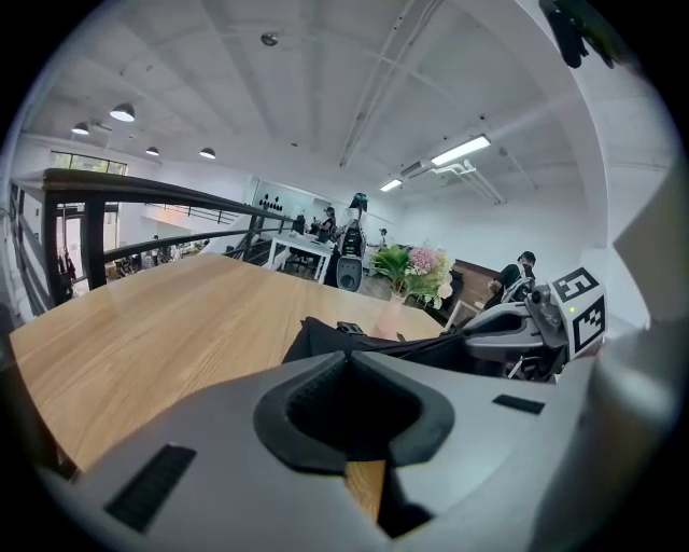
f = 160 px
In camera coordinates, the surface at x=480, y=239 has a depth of 8.8 feet.
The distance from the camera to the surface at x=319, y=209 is 18.5 feet.
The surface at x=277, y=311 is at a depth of 1.4 feet.
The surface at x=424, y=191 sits 13.7 feet from the camera.
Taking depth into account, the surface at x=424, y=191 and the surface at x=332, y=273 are 13.0 feet apart.
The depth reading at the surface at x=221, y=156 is 12.7 feet.
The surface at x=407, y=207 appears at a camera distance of 18.1 feet.
